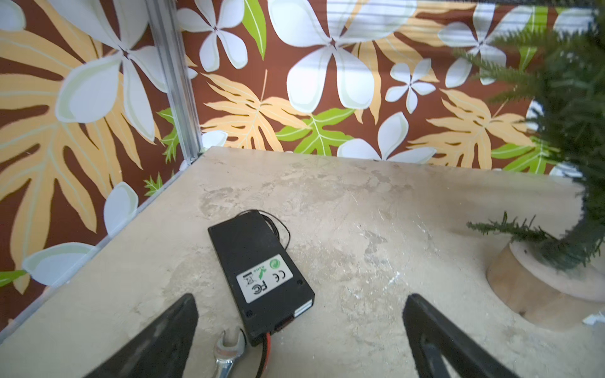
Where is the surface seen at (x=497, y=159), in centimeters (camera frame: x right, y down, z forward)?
(46.1, -6.0, 49.5)

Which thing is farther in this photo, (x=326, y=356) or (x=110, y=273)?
(x=110, y=273)

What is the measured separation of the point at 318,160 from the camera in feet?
1.597

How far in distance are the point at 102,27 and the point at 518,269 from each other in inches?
23.47

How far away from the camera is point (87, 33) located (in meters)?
0.285

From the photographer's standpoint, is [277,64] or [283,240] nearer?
[283,240]

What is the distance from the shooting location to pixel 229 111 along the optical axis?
19.38 inches

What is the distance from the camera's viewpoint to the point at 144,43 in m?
0.376

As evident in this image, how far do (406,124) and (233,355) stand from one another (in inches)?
19.46

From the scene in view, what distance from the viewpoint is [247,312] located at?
0.188 m

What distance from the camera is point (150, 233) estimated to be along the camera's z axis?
0.289 metres

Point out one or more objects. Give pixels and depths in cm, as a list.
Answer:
- label [265,279]: 21.4 cm
- wrench [228,351]: 17.8 cm

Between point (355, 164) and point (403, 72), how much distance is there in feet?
0.639

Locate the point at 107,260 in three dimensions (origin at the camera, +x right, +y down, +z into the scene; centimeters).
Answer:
(-23.1, 8.3, 25.2)

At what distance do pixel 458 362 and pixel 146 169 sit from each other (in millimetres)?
492

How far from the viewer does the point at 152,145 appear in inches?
16.32

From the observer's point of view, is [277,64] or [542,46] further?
[277,64]

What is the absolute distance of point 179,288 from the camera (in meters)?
0.229
